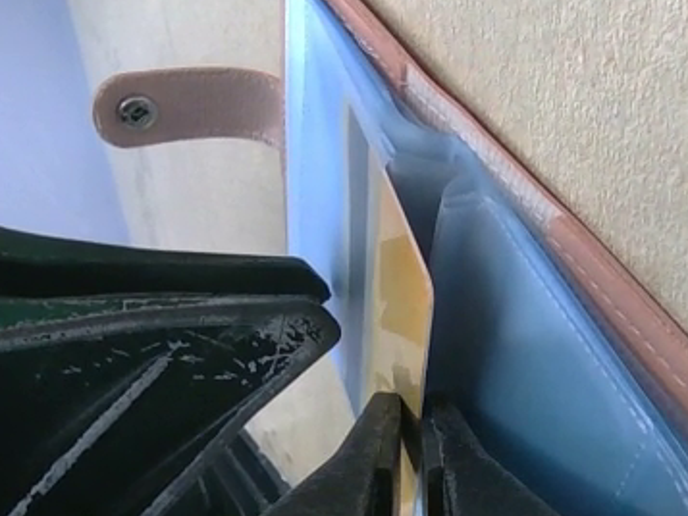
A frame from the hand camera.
Let me know the depth of the spot at (409, 391). Tell me briefly.
5.4 inches or so.
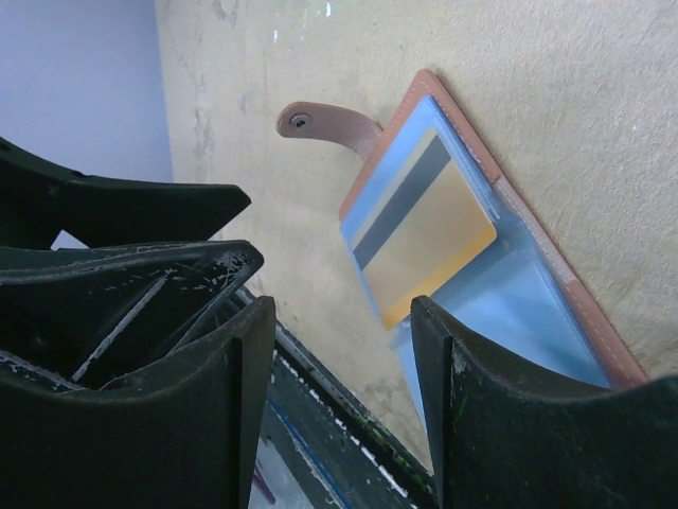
Let me know the depth of the spot at (372, 39). Tell me briefly.
7.9 inches or so.
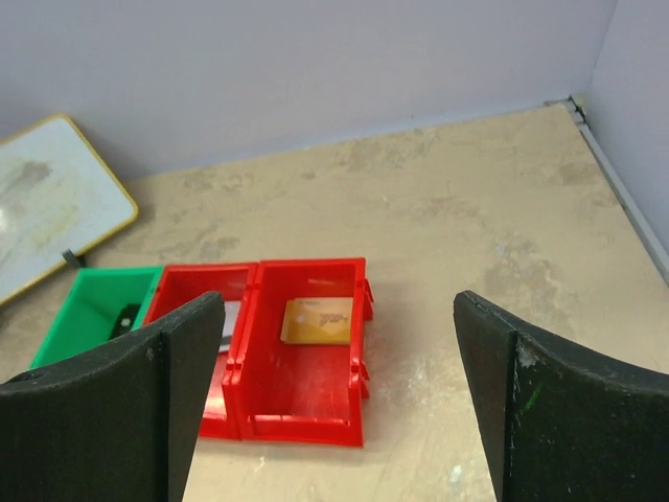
Let me know the depth of the spot at (632, 179). Tell me briefly.
20.4 inches or so.
